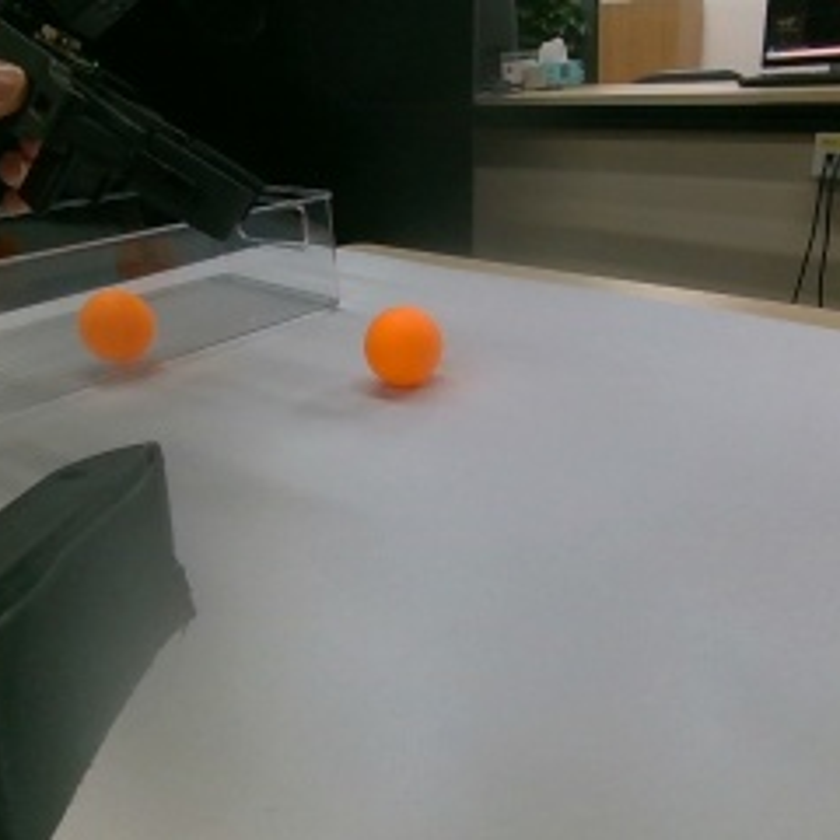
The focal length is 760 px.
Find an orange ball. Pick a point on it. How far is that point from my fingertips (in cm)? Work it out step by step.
Where the fingertips would meet: pixel (524, 463), depth ≈ 11.2 cm
Orange ball: pixel (407, 341), depth ≈ 37.1 cm
Forward = object depth - fingertip depth = 37.1 - 11.2 = 25.9 cm
Right of the fingertips ≈ -3.6 cm
Down from the fingertips ≈ -4.4 cm
Distance = √(forward² + right² + down²) = √(25.9² + (-3.6)² + (-4.4)²) = 26.5 cm
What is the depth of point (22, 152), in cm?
30.2
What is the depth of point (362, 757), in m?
0.18
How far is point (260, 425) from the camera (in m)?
0.36
